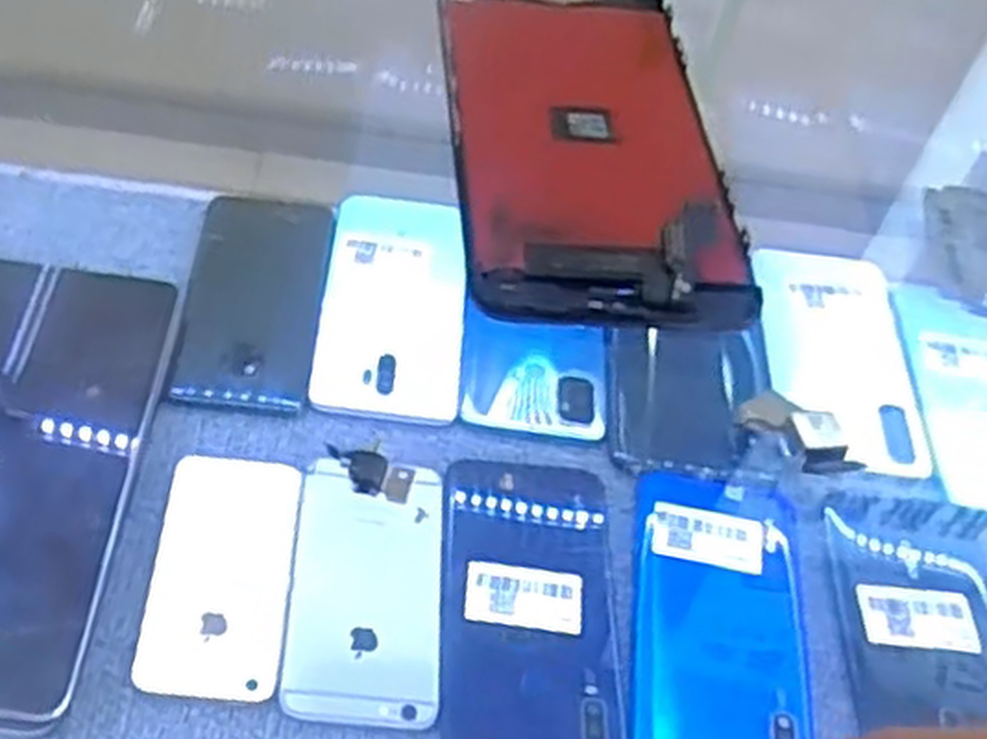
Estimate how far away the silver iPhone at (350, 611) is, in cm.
49.2
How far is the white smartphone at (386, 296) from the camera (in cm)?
59.5
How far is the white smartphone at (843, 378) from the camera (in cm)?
60.1
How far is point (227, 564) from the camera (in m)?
0.488
